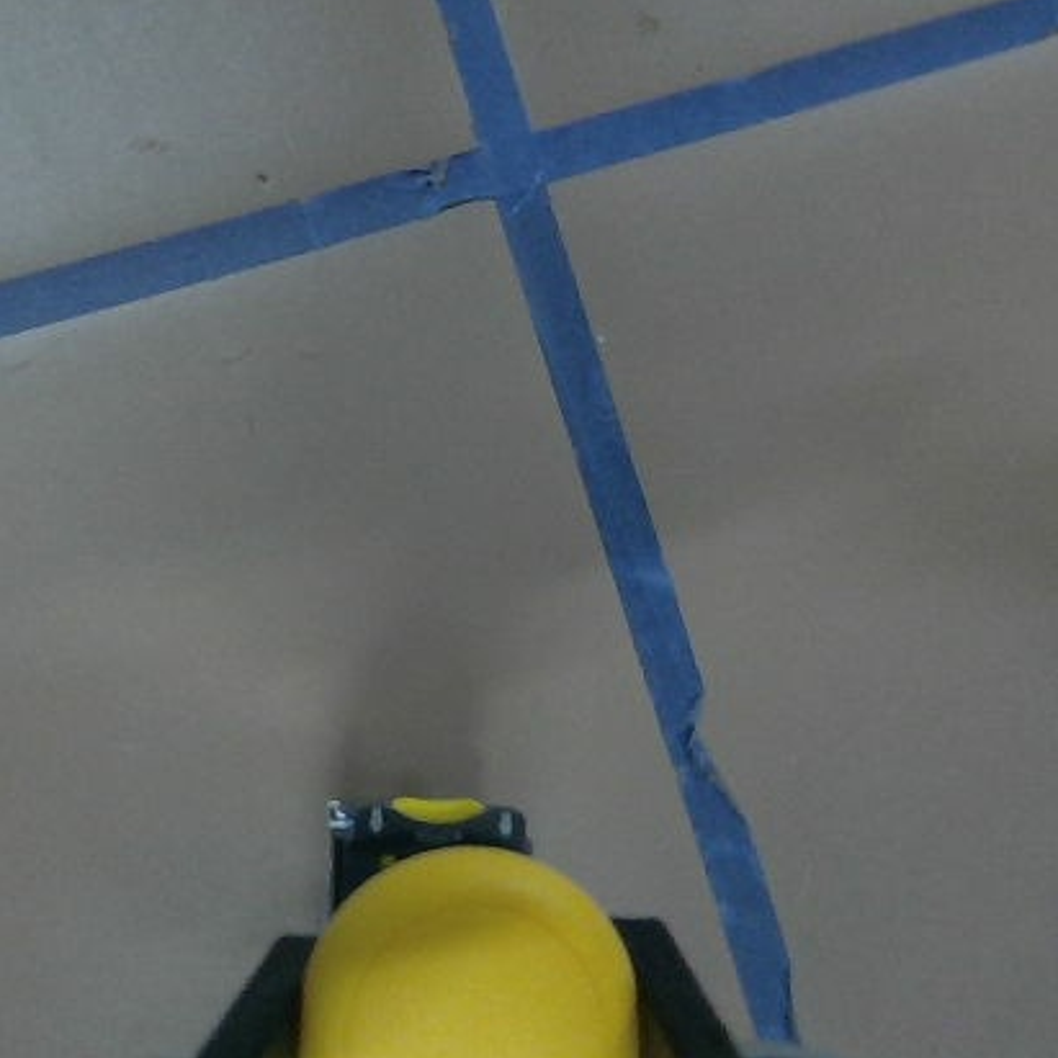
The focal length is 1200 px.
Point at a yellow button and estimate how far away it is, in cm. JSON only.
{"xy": [472, 1041], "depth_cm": 13.6}
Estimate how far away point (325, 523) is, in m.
0.222
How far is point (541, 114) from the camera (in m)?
0.228
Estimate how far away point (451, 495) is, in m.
0.223
